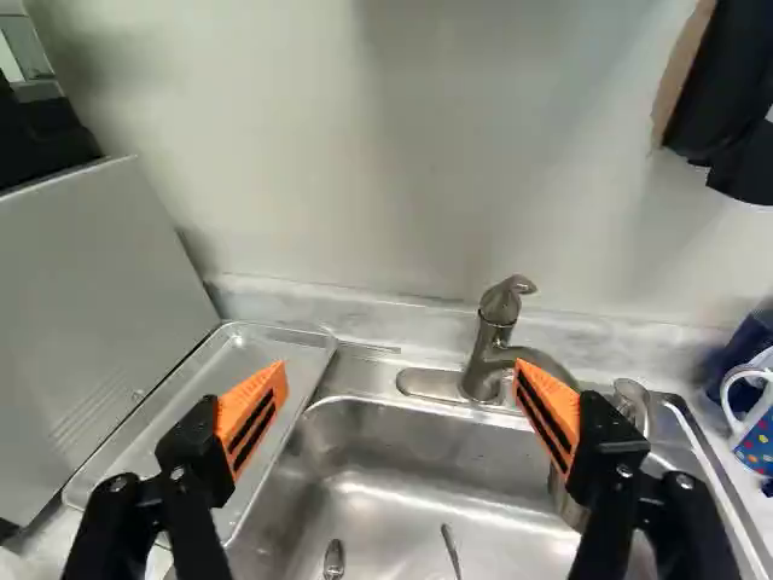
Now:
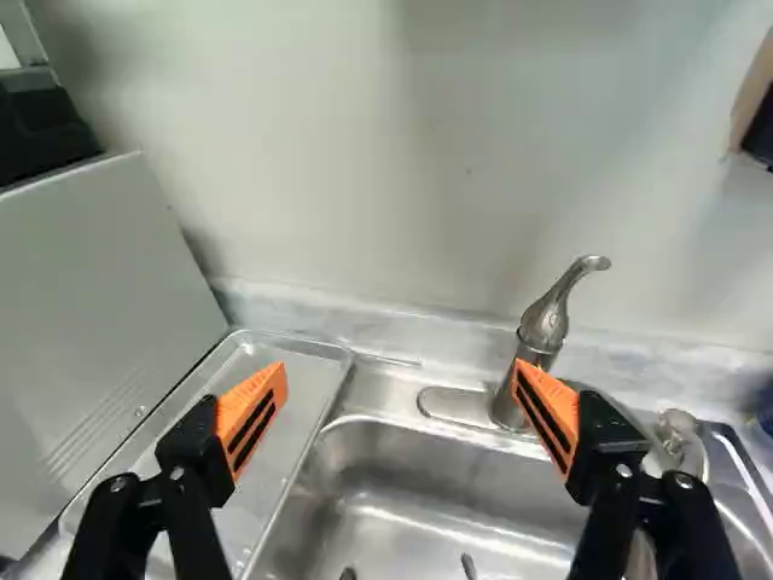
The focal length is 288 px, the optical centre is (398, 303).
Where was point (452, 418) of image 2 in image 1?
[427, 395]
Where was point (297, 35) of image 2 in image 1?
[279, 53]
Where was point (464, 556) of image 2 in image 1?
[444, 526]
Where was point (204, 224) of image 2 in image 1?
[196, 222]
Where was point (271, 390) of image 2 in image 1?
on the gripper
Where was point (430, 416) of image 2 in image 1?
[408, 394]
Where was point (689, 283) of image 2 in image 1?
[629, 266]
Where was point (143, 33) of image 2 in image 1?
[140, 49]
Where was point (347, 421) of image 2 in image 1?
[330, 401]
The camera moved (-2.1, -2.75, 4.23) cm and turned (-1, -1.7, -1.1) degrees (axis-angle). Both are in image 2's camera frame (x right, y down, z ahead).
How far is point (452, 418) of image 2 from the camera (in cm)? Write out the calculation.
Match in image 1: (427, 395)
Lens distortion: small
Corrected for the turn = (427, 395) rotated by (1, 1.7, 1.1) degrees = (434, 390)
Shift in y = 390 - 418 = -28 px
Pixels from centre = 390 - 303 = 87 px
Depth = (focal length × move down - pixels from centre × move ahead) / shift = (288 × (-2.75) - 87 × 4.23) / (-28) = (-792 - 368.01) / (-28) = -1160.01 / (-28) = 41.4 cm
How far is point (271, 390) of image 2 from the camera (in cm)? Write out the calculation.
Match in image 1: it moves with the camera, so can't triangulate
Estimated depth ≈ 16.1 cm
